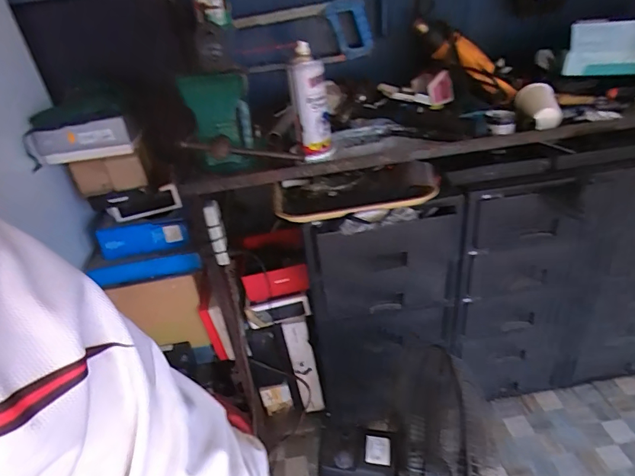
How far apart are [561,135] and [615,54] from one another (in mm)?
288

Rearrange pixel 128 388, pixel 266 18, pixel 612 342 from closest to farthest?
pixel 128 388 < pixel 266 18 < pixel 612 342

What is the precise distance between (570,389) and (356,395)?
660 mm

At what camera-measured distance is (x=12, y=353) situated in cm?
17.2

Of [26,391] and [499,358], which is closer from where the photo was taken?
[26,391]

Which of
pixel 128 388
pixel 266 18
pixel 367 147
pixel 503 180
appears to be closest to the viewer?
pixel 128 388

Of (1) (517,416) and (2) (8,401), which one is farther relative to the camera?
(1) (517,416)

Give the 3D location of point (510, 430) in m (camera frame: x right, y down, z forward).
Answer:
(0.555, 0.551, 1.183)

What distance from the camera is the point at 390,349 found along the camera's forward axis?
110.7 cm

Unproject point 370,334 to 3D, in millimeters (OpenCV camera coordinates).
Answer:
(140, 254, 1086)

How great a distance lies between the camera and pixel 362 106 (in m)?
0.95

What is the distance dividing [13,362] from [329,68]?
0.99 m

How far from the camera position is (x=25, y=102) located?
0.92 m

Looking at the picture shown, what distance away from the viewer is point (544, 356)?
1185 millimetres

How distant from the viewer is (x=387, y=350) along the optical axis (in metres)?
1.11

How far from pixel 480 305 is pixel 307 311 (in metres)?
0.44

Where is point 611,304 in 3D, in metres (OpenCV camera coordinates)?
(0.802, 0.180, 1.125)

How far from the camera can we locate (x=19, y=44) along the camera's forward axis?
3.039 feet

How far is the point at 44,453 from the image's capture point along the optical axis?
183 millimetres

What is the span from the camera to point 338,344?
3.706 ft

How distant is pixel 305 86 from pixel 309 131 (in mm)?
87

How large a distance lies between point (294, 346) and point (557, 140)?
80.8cm

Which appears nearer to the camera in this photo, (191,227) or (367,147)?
(367,147)
